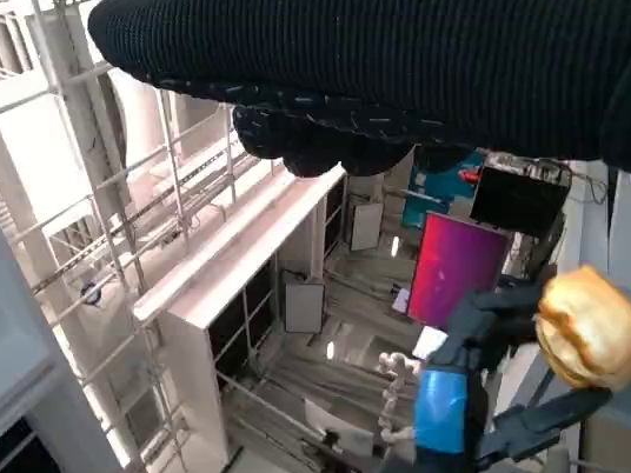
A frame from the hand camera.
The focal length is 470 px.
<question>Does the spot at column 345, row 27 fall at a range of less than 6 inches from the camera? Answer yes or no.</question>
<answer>Yes.</answer>
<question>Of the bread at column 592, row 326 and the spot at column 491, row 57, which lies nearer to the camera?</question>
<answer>spot at column 491, row 57</answer>
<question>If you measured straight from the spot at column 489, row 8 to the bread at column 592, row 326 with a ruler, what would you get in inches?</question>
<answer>8.7</answer>
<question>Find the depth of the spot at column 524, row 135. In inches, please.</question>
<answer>2.8</answer>
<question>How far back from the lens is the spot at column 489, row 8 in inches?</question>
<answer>2.5</answer>
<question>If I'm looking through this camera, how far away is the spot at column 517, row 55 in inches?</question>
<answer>2.6</answer>
